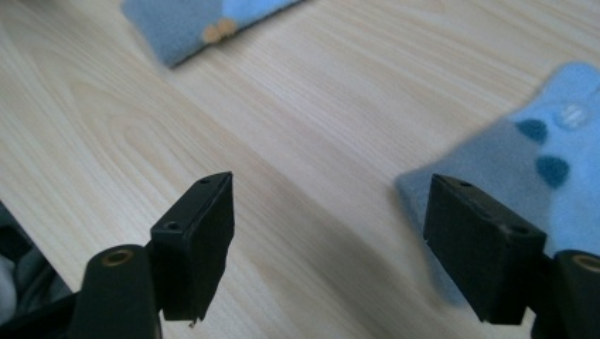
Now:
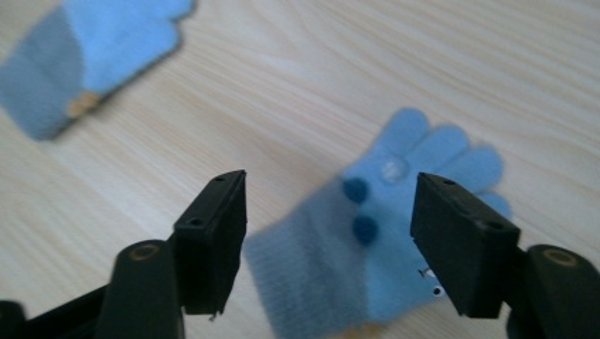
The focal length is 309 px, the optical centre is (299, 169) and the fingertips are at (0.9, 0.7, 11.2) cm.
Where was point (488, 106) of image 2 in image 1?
out of view
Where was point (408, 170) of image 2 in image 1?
[590, 115]
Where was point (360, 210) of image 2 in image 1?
[541, 150]
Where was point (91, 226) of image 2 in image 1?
[207, 156]
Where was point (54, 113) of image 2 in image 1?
[188, 37]
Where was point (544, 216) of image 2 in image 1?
out of view
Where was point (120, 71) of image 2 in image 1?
[260, 5]
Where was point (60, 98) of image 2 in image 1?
[195, 22]
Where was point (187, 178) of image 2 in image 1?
[321, 114]
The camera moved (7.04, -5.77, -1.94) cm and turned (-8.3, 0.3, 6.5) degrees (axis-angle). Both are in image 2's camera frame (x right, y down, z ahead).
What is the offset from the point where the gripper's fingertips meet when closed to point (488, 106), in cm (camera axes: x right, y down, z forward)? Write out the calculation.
Match in image 1: out of view, so can't triangulate
Depth ≈ 15.9 cm
Right of the camera ≈ 9.9 cm
Down from the camera ≈ -3.3 cm
From the fingertips = (right, down, depth) - fingertips = (9.9, -3.3, 15.9) - (0.9, 0.7, 11.2) = (9.0, -4.0, 4.7) cm
Between the fingers? no
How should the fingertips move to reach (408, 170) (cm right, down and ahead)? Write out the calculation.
Match in image 1: (590, 115)
Lens distortion: small
Corrected for the turn = (590, 115) rotated by (8.3, -0.3, -6.5) degrees = (589, 33)
Shift in x = 589 - 408 = 181 px
Pixels from centre = 589 - 299 = 290 px
Depth = (focal length * move right - pixels from centre * move ahead) / shift = (309 * 7.04 - 290 * (-1.94)) / 181 = (2175.36 - (-562.6)) / 181 = 2737.96 / 181 = 15.1 cm
Right of the camera = (x - centre x) * depth / focal length = (408 - 299) * 15.1 / 309 = 5.3 cm
Down from the camera = (y - centre y) * depth / focal length = (170 - 169) * 15.1 / 309 = 0.0 cm
From the fingertips = (right, down, depth) - fingertips = (5.3, 0.0, 15.1) - (0.9, 0.7, 11.2) = (4.4, -0.7, 3.9) cm
Between the fingers? no
